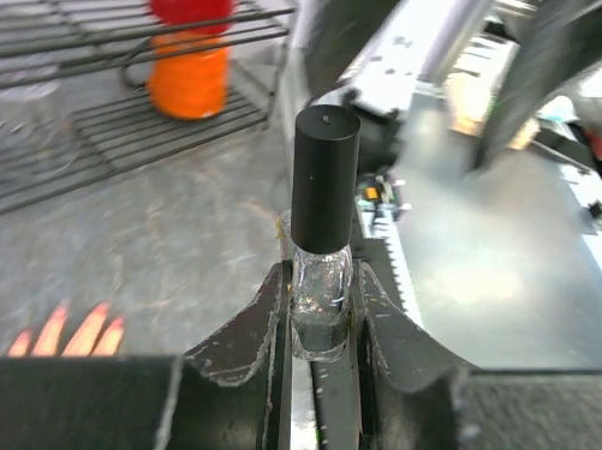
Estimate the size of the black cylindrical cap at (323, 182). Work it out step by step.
Physical span ≈ 3.7 cm
Endpoints: (318, 254), (329, 105)
Span in the image = √((329 − 318)² + (254 − 105)²) = 149 px
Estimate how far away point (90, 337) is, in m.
0.373
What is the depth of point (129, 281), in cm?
43.4
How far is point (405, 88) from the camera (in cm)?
45.8
